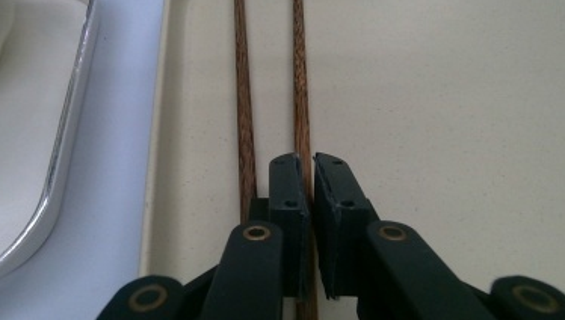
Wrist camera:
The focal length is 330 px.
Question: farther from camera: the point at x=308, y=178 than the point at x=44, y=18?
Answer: no

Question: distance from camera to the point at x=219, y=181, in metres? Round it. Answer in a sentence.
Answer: It's about 0.12 m away.

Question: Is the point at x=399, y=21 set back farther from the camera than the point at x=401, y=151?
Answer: yes

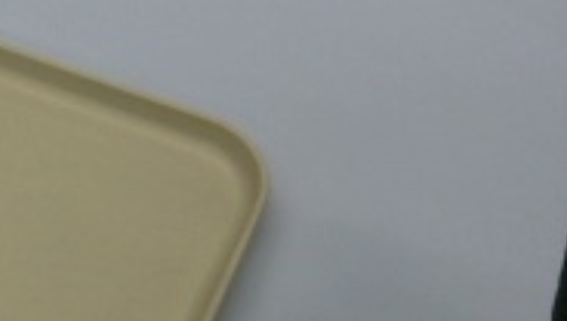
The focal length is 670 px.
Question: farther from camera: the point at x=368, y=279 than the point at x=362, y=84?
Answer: no

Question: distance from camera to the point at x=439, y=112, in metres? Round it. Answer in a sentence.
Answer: It's about 0.31 m away.

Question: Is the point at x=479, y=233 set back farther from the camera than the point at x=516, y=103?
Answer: no

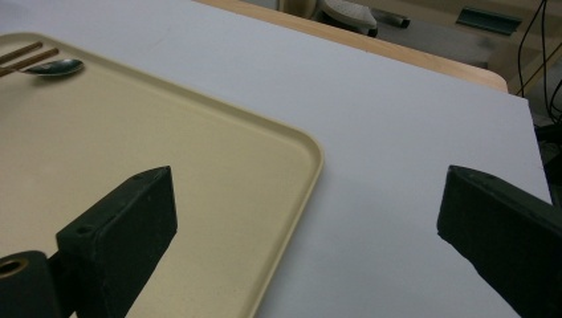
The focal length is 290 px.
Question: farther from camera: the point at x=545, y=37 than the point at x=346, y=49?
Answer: yes

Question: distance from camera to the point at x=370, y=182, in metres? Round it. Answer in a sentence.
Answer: It's about 0.24 m away.

